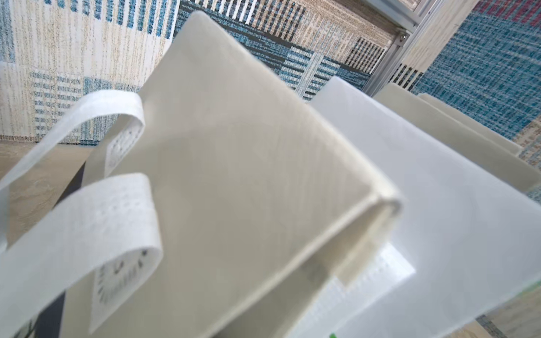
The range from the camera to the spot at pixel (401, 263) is 4.1 inches.
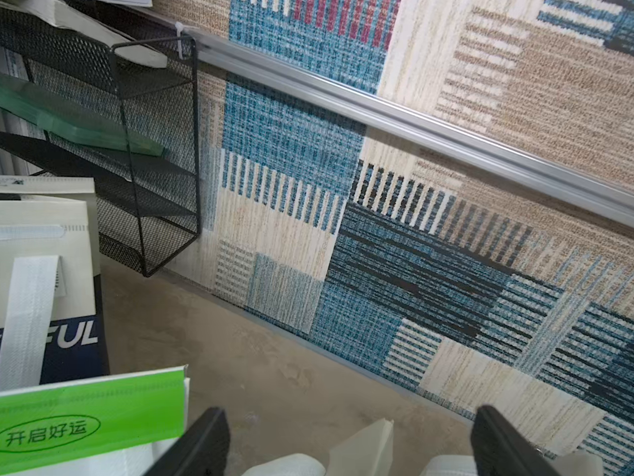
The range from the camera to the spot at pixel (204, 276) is 25.9 inches.
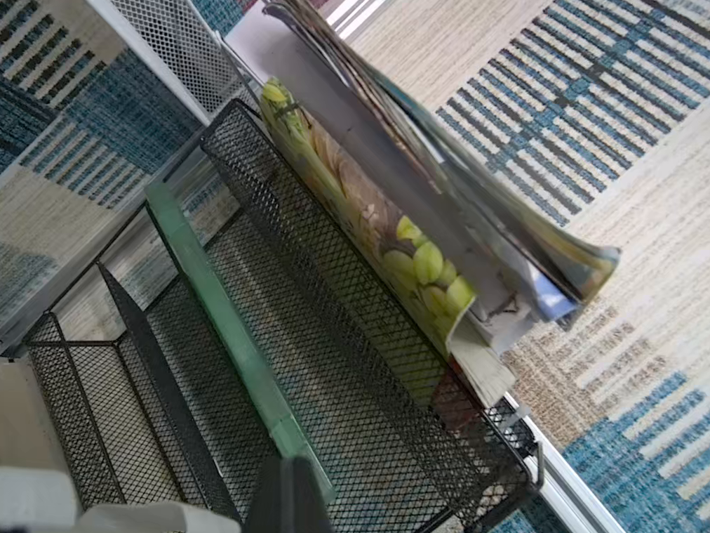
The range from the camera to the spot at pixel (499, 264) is 8.3 inches.
